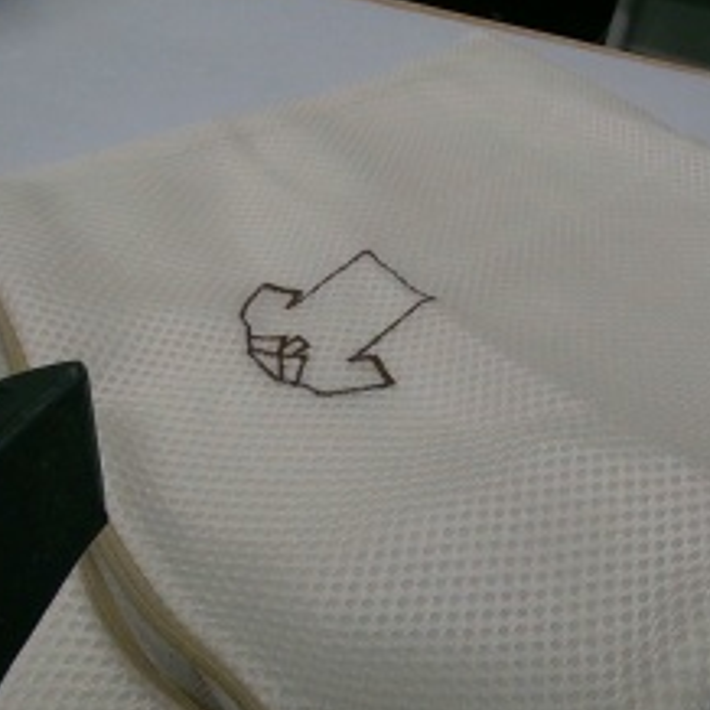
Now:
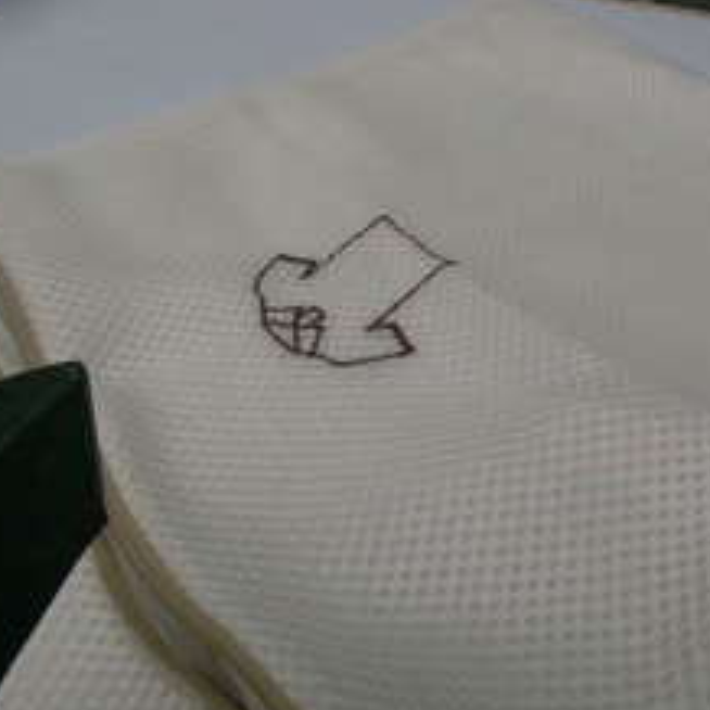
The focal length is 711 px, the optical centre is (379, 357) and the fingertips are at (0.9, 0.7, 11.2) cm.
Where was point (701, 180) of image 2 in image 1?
[667, 228]
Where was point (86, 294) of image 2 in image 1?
[76, 317]
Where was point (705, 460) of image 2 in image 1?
[666, 499]
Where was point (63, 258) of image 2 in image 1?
[53, 280]
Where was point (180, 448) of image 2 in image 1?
[167, 472]
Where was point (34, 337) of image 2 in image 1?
[24, 357]
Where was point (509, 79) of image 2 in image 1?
[488, 121]
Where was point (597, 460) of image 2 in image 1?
[567, 496]
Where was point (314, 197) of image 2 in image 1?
[299, 228]
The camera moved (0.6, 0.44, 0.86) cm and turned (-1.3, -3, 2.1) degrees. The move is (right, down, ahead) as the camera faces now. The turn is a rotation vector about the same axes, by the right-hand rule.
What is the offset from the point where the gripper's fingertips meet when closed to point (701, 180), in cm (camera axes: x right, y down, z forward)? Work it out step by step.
In image 1: (667, 228)
Lens distortion: small
Corrected for the turn = (667, 228) rotated by (1.3, 3, -2.1) degrees = (707, 197)
Parallax in y = 197 - 180 = 17 px
Pixels from centre = 197 - 357 = -160 px
Depth = (focal length * move down - pixels from centre * move ahead) / parallax = (711 * 0.44 - (-160) * 0.86) / 17 = (312.84 - (-137.6)) / 17 = 450.44 / 17 = 26.5 cm
Right of the camera = (x - centre x) * depth / focal length = (701 - 379) * 26.5 / 711 = 12.0 cm
Down from the camera = (y - centre y) * depth / focal length = (180 - 357) * 26.5 / 711 = -6.6 cm
Offset = (right, down, depth) - fingertips = (12.0, -6.6, 26.5) - (0.9, 0.7, 11.2) = (11.1, -7.3, 15.3) cm
Would the fingertips close on that exact spot? no
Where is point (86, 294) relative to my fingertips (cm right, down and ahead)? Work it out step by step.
In image 1: (76, 317)
Lens distortion: small
Corrected for the turn = (76, 317) rotated by (1.3, 3, -2.1) degrees = (117, 312)
Parallax in x = 117 - 86 = 31 px
Pixels from centre = 117 - 379 = -262 px
Depth = (focal length * move right - pixels from centre * move ahead) / parallax = (711 * 0.6 - (-262) * 0.86) / 31 = (426.6 - (-225.32)) / 31 = 651.92 / 31 = 21.0 cm
Right of the camera = (x - centre x) * depth / focal length = (86 - 379) * 21.0 / 711 = -8.7 cm
Down from the camera = (y - centre y) * depth / focal length = (294 - 357) * 21.0 / 711 = -1.9 cm
Offset = (right, down, depth) - fingertips = (-8.7, -1.9, 21.0) - (0.9, 0.7, 11.2) = (-9.6, -2.6, 9.8) cm
Would the fingertips close on that exact spot? no
